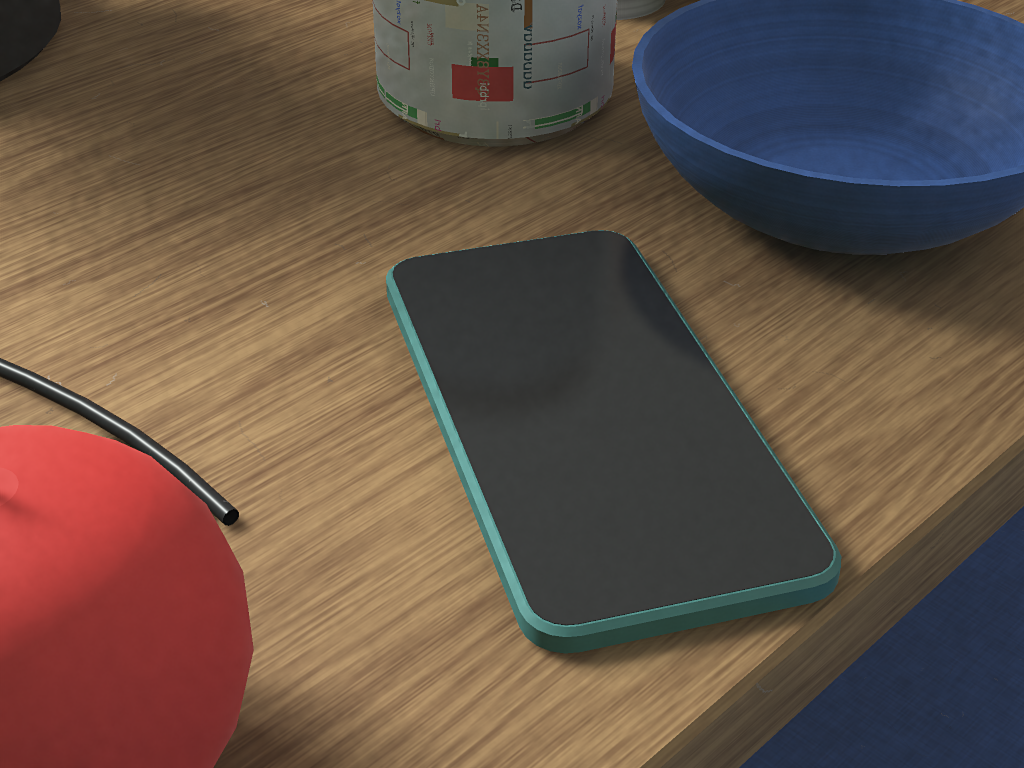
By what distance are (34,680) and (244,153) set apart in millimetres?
296

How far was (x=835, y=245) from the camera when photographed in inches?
17.11

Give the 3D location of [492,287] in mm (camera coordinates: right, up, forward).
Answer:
(-5, 27, 429)

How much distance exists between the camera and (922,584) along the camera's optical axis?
0.377 m

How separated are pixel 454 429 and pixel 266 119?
195 mm

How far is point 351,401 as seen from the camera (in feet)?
1.313

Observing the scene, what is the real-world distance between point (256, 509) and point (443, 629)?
0.199 ft

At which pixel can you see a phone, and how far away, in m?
(602,445), 0.373 m

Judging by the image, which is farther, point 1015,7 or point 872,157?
point 1015,7

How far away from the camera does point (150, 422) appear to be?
393mm

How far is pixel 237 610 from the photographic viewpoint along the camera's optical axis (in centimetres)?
27.4

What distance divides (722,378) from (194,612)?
17.9 cm

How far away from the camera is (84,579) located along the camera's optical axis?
0.813 ft

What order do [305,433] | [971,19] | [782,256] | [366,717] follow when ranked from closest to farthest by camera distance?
[366,717]
[305,433]
[782,256]
[971,19]

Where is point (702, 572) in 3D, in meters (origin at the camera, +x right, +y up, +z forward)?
(0.042, -0.042, 0.338)

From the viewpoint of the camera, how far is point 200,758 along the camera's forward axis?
266mm

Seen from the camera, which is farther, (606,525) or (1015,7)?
(1015,7)

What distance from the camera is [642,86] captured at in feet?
1.477
